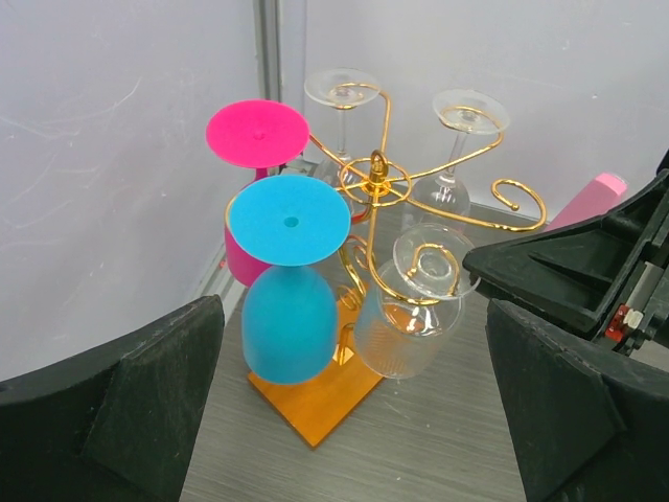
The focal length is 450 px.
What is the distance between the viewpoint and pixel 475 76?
65.5cm

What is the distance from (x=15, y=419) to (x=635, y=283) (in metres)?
0.248

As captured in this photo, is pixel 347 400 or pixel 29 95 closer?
pixel 29 95

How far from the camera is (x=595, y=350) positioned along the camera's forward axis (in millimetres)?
94

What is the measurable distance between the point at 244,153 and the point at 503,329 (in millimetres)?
243

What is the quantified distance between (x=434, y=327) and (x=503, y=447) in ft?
1.147

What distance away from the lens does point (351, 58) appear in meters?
0.693

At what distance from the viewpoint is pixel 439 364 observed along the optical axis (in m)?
0.599

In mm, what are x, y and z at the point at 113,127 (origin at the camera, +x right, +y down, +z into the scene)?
(-207, -116, 435)

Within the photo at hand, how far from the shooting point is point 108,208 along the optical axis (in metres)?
0.459

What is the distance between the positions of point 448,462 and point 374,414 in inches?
4.03

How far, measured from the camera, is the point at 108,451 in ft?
0.277

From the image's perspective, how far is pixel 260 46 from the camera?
0.691m

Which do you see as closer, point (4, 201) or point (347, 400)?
point (4, 201)

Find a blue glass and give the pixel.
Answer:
(285, 315)

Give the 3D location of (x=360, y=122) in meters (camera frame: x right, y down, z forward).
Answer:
(0.045, -0.219, 0.772)

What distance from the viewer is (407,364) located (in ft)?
1.005

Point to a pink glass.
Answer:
[257, 137]
